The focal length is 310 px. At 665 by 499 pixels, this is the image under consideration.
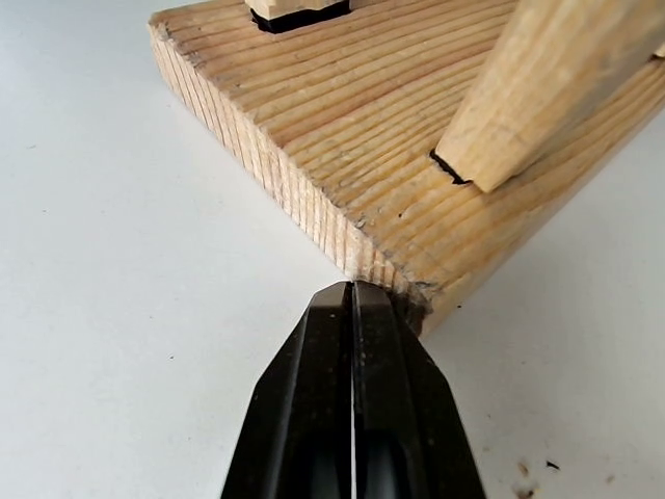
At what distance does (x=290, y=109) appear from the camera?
0.341 ft

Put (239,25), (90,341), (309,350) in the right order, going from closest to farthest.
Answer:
1. (309,350)
2. (90,341)
3. (239,25)

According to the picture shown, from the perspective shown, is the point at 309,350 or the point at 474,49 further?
the point at 474,49

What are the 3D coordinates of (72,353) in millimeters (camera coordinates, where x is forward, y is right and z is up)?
(94, -81, -25)

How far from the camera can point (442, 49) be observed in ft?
0.443

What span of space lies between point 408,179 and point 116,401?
0.106 meters

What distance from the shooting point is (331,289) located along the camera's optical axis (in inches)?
3.27

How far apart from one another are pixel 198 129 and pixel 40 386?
4.34 inches

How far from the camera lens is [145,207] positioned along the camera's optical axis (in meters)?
0.120

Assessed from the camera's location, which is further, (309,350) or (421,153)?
(421,153)

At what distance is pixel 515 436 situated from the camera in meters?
0.095

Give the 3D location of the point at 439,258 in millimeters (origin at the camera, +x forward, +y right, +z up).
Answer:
(89, 27, 3)

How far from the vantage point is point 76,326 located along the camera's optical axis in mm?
98

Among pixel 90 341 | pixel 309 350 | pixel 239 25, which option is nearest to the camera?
pixel 309 350

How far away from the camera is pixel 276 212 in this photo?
0.125 m

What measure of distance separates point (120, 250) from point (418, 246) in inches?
4.02

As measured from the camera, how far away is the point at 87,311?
100mm

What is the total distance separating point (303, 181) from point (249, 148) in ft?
0.108

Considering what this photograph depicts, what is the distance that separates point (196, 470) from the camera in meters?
0.083

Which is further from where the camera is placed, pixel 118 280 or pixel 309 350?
pixel 118 280

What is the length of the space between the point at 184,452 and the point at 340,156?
0.311 ft

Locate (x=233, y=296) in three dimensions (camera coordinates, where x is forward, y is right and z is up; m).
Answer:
(0.107, -0.037, -0.009)

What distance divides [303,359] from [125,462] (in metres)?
0.062
